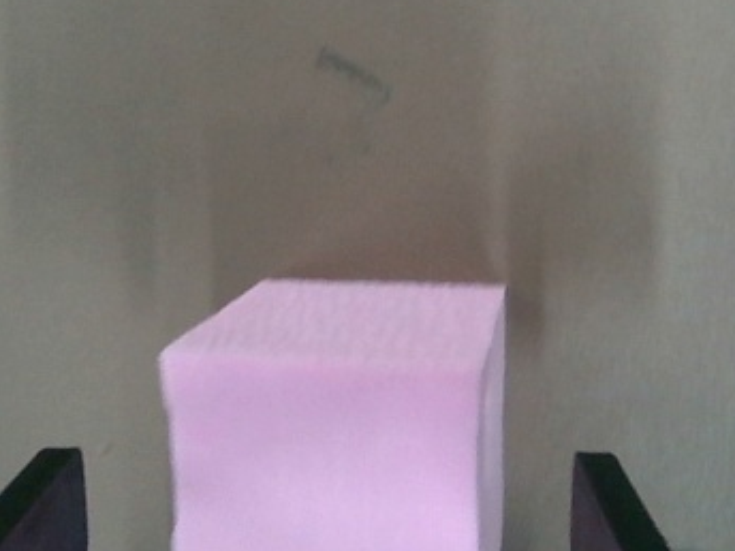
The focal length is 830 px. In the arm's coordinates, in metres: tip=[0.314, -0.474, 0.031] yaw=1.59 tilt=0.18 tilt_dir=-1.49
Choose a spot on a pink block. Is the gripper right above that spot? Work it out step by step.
Pink block: pixel (334, 485)
Spot straight below the gripper: (328, 499)
Gap right in the picture ≈ 0.005 m
Gap up in the picture ≈ 0.012 m
Picture right, in the arm's axes = (cos(yaw), sin(yaw)) = (cos(1.59), sin(1.59)) = (-0.019, 1.000)
Picture up, in the arm's axes = (-sin(yaw), cos(yaw)) = (-1.000, -0.019)
Move = gap right * picture right + gap up * picture up = 0.005 * (-0.019, 1.000) + 0.012 * (-1.000, -0.019) = (-0.012, 0.005) m
Target = tip + move = (0.314, -0.474) + (-0.012, 0.005) = (0.302, -0.469) m
Distance to move = sqrt((-0.012)^2 + 0.005^2) = 0.013 m
Lined up (within 0.02 m)? 0.013 < 0.02, so yes
